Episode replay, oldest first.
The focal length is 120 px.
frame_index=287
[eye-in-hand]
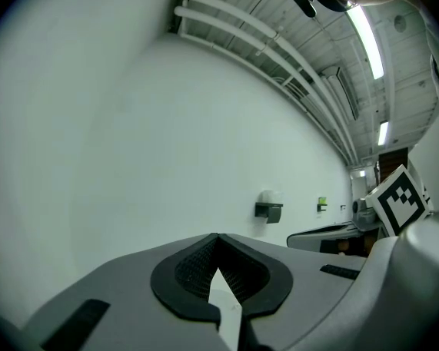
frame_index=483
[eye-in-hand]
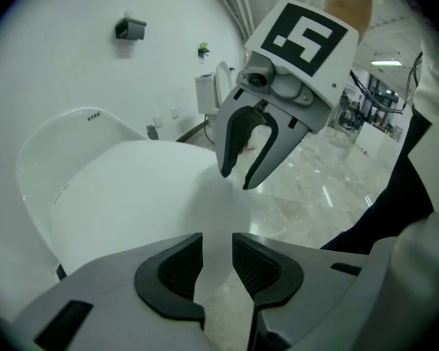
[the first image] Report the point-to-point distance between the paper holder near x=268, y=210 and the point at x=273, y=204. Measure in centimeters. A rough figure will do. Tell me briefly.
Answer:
Estimated: 5 cm.
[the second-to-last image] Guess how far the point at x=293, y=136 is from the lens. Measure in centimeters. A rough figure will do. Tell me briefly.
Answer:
It's roughly 114 cm from the lens.
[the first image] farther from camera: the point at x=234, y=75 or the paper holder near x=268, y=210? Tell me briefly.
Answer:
The point at x=234, y=75, by depth.
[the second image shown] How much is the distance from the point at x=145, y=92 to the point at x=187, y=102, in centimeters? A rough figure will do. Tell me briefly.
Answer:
Roughly 59 cm.
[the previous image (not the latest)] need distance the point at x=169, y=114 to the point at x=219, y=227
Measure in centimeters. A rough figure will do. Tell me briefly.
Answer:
About 69 cm, straight-line.
